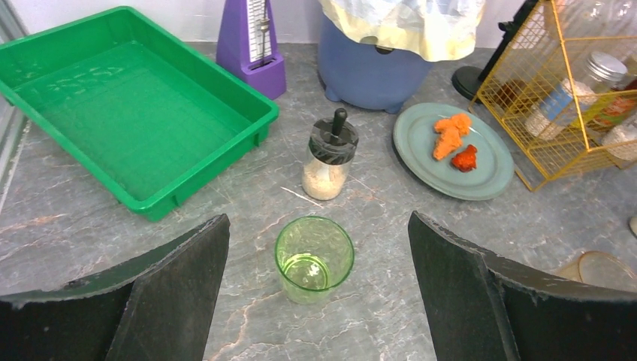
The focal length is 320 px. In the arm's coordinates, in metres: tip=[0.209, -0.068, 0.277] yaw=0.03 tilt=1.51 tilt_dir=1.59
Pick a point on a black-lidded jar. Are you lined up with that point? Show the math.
Black-lidded jar: at (333, 143)
Going straight down, the gripper lands at: (282, 340)
Gap right in the picture ≈ 0.041 m
Gap up in the picture ≈ 0.202 m
Picture right, in the arm's axes = (cos(yaw), sin(yaw)) = (cos(0.03), sin(0.03)) = (1.000, 0.030)
Picture up, in the arm's axes = (-sin(yaw), cos(yaw)) = (-0.030, 1.000)
Move = gap right × picture right + gap up × picture up = 0.041 × (1.000, 0.030) + 0.202 × (-0.030, 1.000) = (0.035, 0.203) m
Goal = tip + move = (0.209, -0.068) + (0.035, 0.203) = (0.244, 0.135) m
Length of the move = √(0.035² + 0.203²) = 0.206 m
Lined up (within 0.02 m)? 0.206 ≥ 0.02, so no
